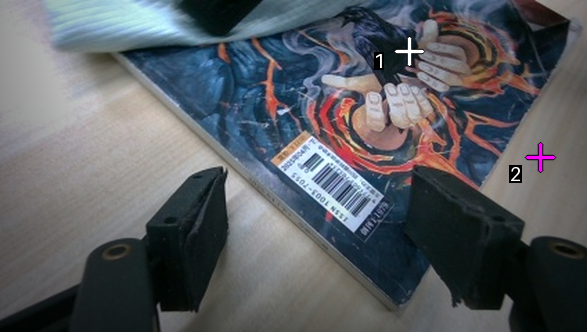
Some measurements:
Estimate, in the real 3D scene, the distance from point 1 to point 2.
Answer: Around 8.2 cm.
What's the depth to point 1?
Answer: Around 16.0 cm.
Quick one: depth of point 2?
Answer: Around 14.3 cm.
